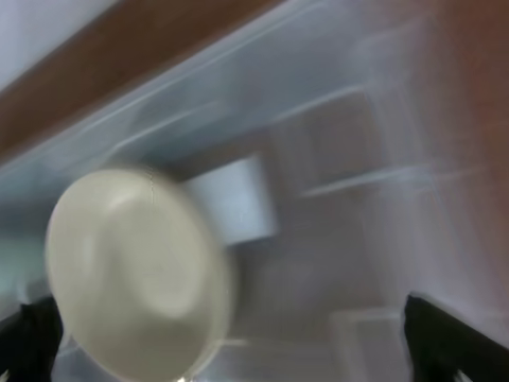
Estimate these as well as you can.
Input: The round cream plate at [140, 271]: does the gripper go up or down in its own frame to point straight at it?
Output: down
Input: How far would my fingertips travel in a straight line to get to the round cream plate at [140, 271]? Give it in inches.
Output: approx. 11.8 inches
